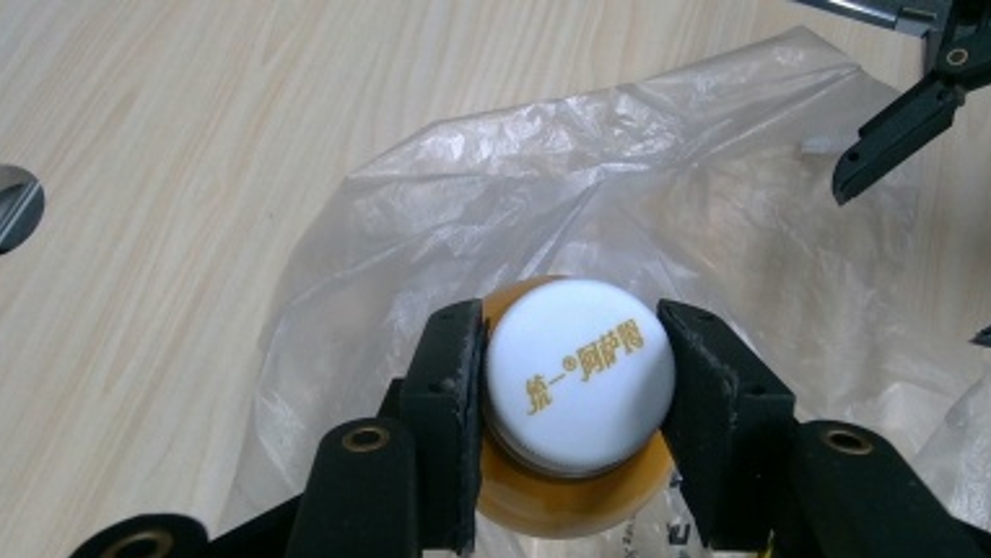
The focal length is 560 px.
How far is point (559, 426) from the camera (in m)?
0.087
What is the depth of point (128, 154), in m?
0.279
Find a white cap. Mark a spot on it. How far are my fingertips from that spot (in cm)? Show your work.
Where the fingertips would meet: pixel (573, 343), depth ≈ 11.2 cm
White cap: pixel (579, 356), depth ≈ 9.0 cm
Forward = object depth − fingertip depth = 9.0 − 11.2 = -2.2 cm
Right of the fingertips ≈ -0.1 cm
Down from the fingertips ≈ 0.1 cm
Total distance = √(forward² + right² + down²) = √((-2.2)² + (-0.1)² + 0.1²) = 2.2 cm
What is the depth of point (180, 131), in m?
0.283
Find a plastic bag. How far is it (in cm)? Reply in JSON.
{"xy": [644, 188], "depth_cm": 27.4}
